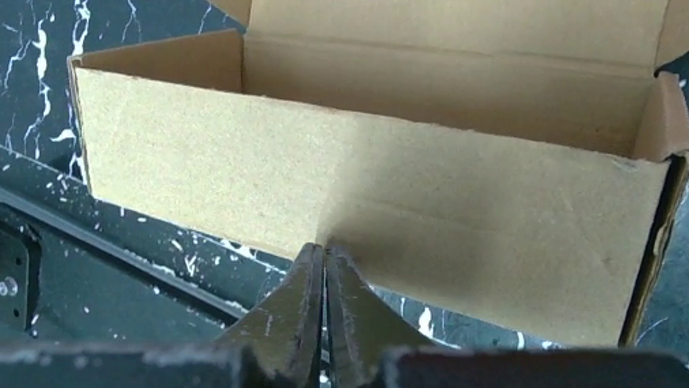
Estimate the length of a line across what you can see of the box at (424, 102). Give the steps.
Real size: about 18.3 cm
Endpoints: (76, 102), (684, 102)
Apparent size = 684 - 76 = 608 px
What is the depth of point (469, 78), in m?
0.209
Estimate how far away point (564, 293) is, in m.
0.121
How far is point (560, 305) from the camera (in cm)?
12.3
